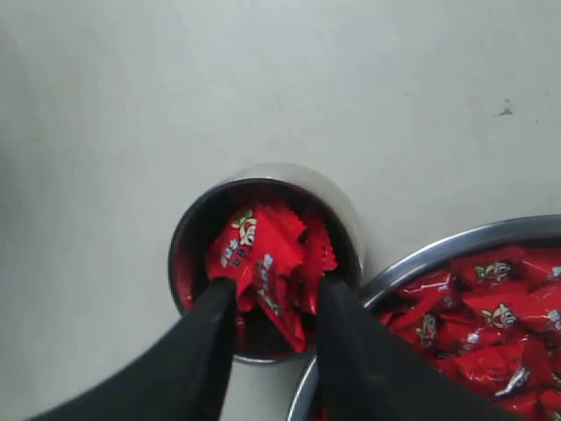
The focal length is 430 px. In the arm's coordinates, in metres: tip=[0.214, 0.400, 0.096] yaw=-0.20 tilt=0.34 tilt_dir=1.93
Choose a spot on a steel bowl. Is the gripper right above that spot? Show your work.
Steel bowl: at (540, 228)
Going straight down, the gripper lands at: (289, 282)
Error right in the picture ≈ 0.096 m
Error up in the picture ≈ 0.015 m
Picture right, in the arm's axes = (cos(yaw), sin(yaw)) = (cos(-0.20), sin(-0.20)) = (0.980, -0.199)
Picture up, in the arm's axes = (-sin(yaw), cos(yaw)) = (0.199, 0.980)
Move = error right * picture right + error up * picture up = 0.096 * (0.980, -0.199) + 0.015 * (0.199, 0.980) = (0.097, -0.004) m
Goal = tip + move = (0.214, 0.400) + (0.097, -0.004) = (0.311, 0.396) m
Distance to move = sqrt(0.097^2 + (-0.004)^2) = 0.097 m
Lined up (within 0.02 m)? 0.097 >= 0.02, so no
